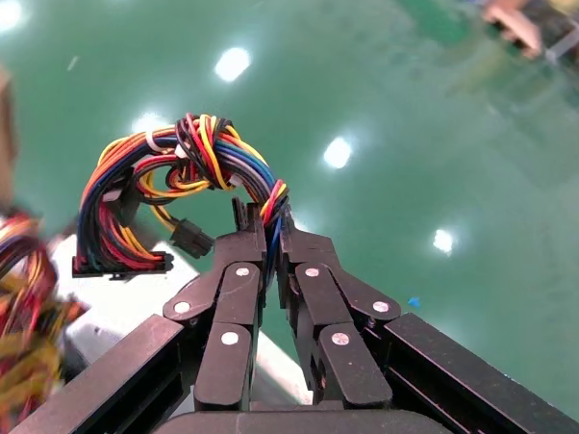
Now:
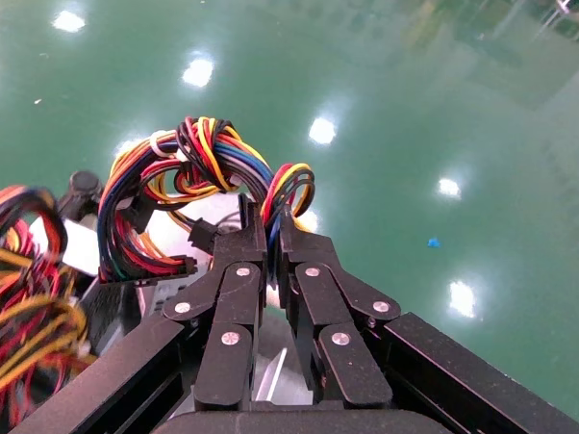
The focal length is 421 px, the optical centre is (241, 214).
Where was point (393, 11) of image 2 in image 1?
[437, 57]
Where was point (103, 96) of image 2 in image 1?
[136, 72]
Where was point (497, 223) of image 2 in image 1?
[478, 293]
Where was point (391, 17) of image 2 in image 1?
[433, 63]
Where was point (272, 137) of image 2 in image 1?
[288, 154]
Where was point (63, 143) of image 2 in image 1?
[86, 109]
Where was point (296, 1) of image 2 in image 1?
[346, 23]
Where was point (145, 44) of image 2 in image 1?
[190, 29]
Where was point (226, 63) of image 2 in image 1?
[263, 69]
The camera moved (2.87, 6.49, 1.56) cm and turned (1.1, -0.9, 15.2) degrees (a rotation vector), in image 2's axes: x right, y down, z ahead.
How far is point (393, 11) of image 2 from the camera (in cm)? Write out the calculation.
Same point in image 1: (437, 57)
Lens distortion: small
Corrected for the turn = (437, 57) rotated by (-1.1, 0.9, -15.2) degrees = (396, 19)
Parallax in y = 19 - 11 = 8 px, too small to triangulate
Estimated depth ≈ 371.9 cm
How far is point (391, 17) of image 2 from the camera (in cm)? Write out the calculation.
Same point in image 1: (433, 63)
Lens distortion: small
Corrected for the turn = (433, 63) rotated by (-1.1, 0.9, -15.2) degrees = (394, 25)
Parallax in y = 25 - 17 = 8 px, too small to triangulate
Estimated depth ≈ 359.3 cm
